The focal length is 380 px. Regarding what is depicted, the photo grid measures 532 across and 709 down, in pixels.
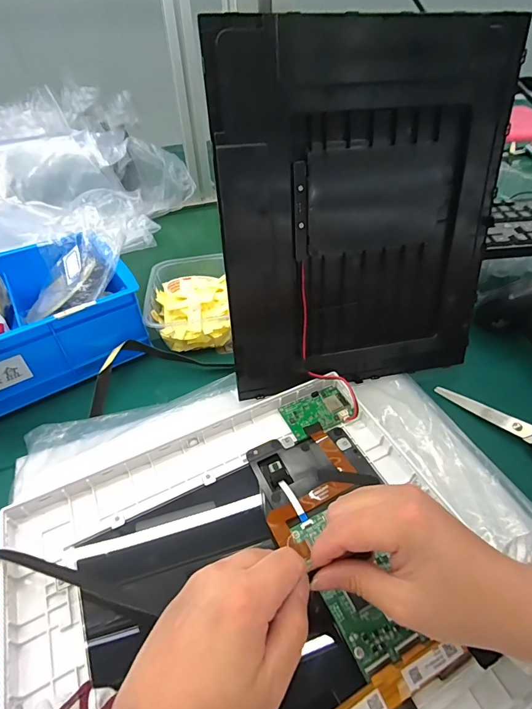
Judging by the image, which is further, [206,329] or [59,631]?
[206,329]

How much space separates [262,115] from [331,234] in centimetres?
10.3

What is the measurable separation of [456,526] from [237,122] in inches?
11.21

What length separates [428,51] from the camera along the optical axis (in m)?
0.285

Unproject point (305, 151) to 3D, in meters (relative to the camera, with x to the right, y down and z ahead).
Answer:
(0.030, -0.152, 0.284)

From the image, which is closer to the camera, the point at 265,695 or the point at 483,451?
the point at 265,695

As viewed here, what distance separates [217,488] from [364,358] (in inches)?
7.51

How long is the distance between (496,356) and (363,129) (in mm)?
294

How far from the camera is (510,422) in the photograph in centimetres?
36.4

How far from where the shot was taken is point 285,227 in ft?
1.004

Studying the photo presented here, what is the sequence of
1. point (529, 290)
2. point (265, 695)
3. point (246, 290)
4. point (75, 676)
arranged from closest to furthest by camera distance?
point (265, 695) → point (75, 676) → point (246, 290) → point (529, 290)

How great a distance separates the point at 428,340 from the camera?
0.388 metres

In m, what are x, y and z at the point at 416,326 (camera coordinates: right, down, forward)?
(0.149, -0.027, 0.381)

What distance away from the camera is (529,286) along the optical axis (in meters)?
0.418

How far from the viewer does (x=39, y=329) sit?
1.184ft

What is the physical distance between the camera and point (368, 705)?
0.220 metres

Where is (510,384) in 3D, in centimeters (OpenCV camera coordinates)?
(26.2, 3.2, 41.2)

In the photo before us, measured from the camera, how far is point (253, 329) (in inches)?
13.47

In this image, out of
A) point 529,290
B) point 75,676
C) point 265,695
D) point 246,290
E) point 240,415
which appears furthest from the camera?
point 529,290

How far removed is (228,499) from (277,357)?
0.130 metres

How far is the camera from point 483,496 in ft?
1.020

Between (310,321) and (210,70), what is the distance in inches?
8.02
